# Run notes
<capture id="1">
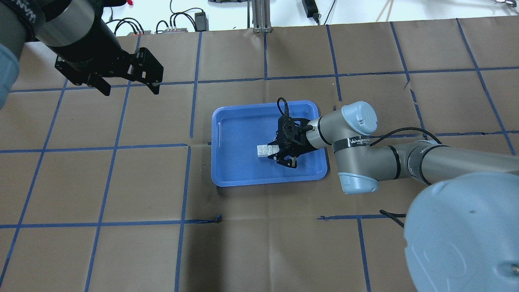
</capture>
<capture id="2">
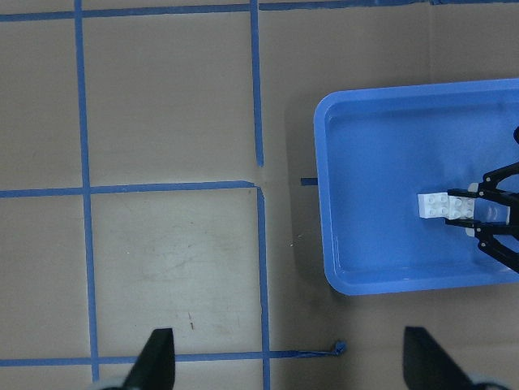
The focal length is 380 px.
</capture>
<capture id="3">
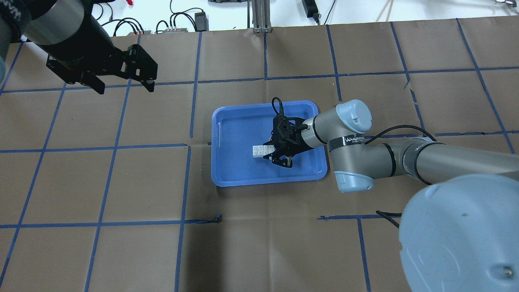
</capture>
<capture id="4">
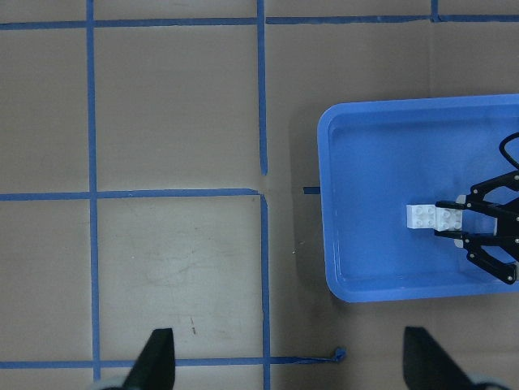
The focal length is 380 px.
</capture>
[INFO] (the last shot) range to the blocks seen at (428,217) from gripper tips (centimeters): 41.6
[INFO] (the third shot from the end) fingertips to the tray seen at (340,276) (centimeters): 35.5
